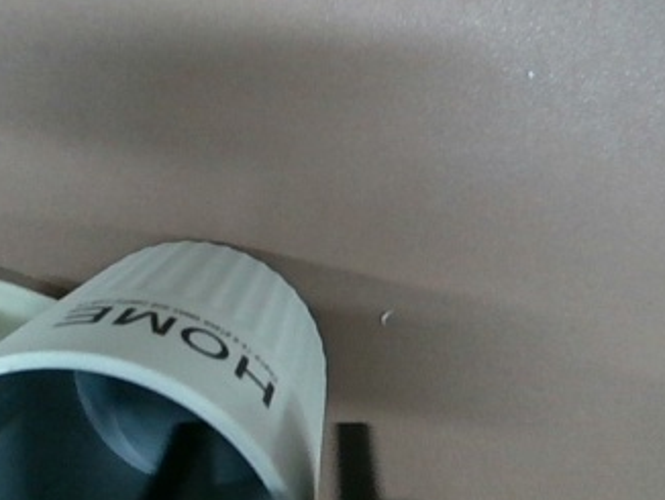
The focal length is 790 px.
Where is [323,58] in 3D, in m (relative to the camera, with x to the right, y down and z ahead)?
(-0.002, -0.051, 0.204)

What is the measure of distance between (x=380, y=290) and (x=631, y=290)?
0.067 m

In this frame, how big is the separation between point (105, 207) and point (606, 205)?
0.445 feet

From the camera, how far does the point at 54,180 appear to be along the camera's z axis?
0.217 meters

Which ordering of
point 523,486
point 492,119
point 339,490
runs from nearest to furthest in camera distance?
point 339,490 < point 492,119 < point 523,486

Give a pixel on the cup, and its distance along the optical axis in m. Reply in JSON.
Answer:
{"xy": [180, 337], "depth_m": 0.145}

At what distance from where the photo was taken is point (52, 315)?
0.152 meters

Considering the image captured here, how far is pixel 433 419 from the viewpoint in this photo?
22.6 centimetres

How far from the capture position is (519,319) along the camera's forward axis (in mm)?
218

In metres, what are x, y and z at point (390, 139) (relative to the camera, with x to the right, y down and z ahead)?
(0.015, -0.029, 0.208)

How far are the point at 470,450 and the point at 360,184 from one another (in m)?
0.081

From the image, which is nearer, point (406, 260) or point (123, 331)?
point (123, 331)

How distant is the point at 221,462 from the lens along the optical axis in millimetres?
178

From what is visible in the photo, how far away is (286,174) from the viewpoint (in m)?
0.212

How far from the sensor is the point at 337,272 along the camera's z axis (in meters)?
0.218

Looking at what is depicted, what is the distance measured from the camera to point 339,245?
216 mm

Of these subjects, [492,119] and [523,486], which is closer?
[492,119]

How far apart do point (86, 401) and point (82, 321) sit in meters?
0.091
